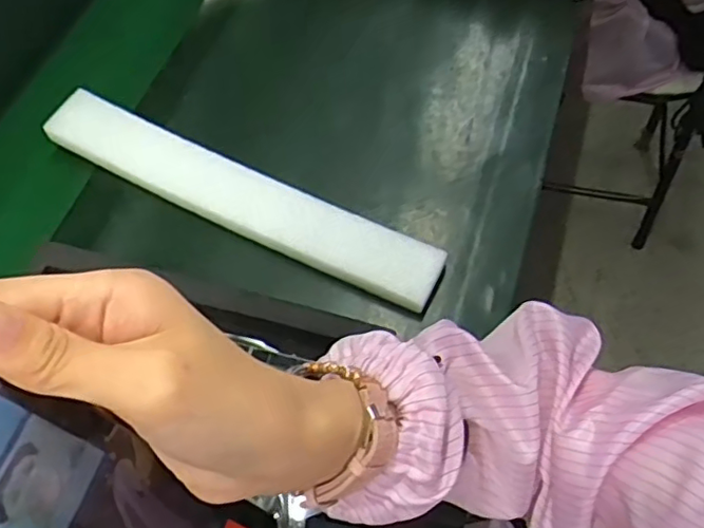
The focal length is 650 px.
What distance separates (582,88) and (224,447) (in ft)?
3.255

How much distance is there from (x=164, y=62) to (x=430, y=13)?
0.963 ft

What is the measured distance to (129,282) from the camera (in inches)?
7.75

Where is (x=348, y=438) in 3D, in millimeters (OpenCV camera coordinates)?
(-1, 65, 239)

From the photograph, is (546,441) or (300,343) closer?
(546,441)

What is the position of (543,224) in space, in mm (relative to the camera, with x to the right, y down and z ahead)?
(418, -87, 1412)

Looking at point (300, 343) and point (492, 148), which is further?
point (492, 148)

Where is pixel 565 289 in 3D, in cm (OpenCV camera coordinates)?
(46.8, 5.7, 141.9)

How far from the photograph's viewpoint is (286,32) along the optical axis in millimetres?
692

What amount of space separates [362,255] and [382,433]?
11.56 inches

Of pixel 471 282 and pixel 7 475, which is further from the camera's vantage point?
pixel 471 282

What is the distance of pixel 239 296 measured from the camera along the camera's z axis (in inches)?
20.09

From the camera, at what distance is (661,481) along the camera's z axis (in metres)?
0.284

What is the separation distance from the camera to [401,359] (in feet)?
0.881

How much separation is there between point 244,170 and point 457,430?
0.368 m

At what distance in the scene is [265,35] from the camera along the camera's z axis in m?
0.693

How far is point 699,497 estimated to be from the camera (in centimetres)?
26.2

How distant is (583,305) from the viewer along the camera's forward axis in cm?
145.6

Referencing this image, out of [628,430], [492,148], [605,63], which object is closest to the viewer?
[628,430]

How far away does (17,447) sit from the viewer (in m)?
0.186

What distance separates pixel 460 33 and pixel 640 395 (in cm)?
49.6

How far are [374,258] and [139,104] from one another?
30.0 centimetres

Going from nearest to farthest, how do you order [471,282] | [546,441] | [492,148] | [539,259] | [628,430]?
[628,430] → [546,441] → [471,282] → [492,148] → [539,259]
